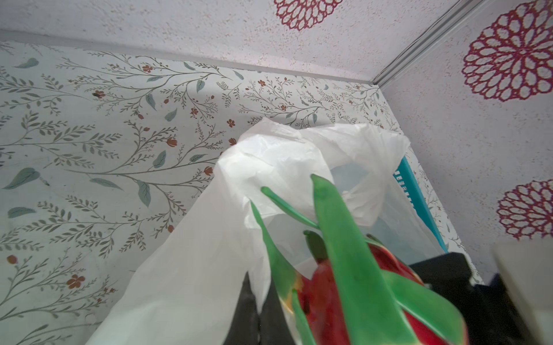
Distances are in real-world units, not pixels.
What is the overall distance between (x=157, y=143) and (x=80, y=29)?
23.5cm

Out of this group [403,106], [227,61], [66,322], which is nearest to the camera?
[66,322]

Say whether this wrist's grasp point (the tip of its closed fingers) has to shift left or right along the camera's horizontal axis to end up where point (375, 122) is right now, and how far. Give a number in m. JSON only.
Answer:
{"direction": "right", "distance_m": 0.363}

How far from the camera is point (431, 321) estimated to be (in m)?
0.098

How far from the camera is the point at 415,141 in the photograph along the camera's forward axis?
2.207 ft

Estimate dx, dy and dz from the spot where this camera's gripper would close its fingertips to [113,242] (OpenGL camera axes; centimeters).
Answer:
(-18.4, -3.4, -15.1)

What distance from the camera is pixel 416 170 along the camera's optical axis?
596 mm

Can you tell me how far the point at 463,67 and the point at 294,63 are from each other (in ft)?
1.602

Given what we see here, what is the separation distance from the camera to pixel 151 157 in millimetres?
301

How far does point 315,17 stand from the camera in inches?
17.65

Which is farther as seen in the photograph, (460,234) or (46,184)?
(460,234)

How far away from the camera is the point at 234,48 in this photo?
45.3 centimetres

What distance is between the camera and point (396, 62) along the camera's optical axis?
2.192ft

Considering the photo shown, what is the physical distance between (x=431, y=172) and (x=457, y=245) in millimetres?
219

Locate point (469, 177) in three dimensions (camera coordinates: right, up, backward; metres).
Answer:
(0.619, -0.017, -0.568)

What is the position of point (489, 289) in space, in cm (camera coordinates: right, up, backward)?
(17.4, -8.3, -14.6)

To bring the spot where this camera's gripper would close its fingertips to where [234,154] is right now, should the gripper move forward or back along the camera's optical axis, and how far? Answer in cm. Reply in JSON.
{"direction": "forward", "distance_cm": 4.6}

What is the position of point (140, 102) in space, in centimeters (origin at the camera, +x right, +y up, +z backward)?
(-20.0, 10.9, -32.7)

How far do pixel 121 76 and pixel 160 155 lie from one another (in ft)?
0.497

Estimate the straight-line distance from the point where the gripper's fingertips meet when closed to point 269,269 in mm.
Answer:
12

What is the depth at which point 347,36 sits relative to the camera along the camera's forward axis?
52.2cm

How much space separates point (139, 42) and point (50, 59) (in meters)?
0.141

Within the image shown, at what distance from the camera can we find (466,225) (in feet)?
1.910

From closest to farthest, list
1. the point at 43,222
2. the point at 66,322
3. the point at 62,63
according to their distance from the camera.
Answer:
the point at 66,322 < the point at 43,222 < the point at 62,63

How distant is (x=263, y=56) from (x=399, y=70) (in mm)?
522

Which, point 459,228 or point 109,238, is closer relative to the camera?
point 109,238

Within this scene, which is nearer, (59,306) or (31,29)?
(59,306)
